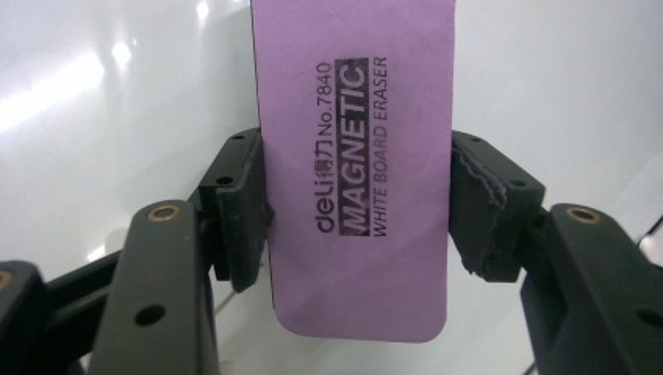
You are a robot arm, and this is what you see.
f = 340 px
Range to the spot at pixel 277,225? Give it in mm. 106
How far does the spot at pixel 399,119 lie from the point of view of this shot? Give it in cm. 9.4
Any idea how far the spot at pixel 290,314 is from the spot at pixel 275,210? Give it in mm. 35
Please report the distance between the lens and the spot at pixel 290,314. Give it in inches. 4.3
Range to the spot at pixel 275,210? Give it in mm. 105
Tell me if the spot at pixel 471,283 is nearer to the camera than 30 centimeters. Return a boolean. True
